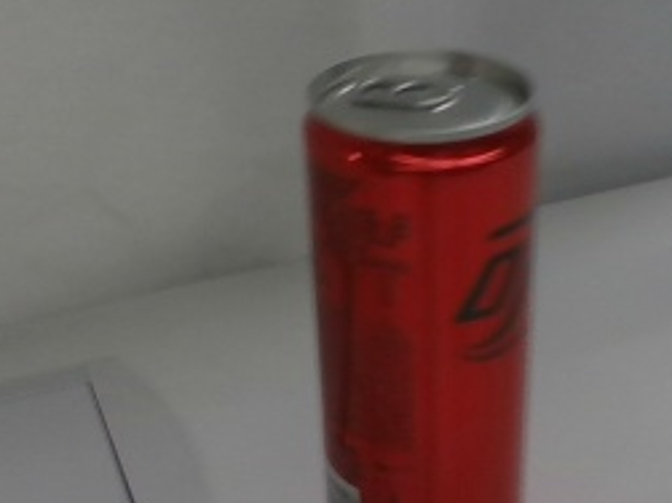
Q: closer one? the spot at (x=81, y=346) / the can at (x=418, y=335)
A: the can at (x=418, y=335)
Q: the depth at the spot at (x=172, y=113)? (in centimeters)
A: about 47.3 centimeters
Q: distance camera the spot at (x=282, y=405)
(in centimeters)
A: about 42.9 centimeters
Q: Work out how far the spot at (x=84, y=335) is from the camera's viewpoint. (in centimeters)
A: about 47.5 centimeters
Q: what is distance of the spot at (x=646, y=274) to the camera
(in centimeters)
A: about 49.5 centimeters
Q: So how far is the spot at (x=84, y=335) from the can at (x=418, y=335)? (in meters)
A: about 0.218 meters
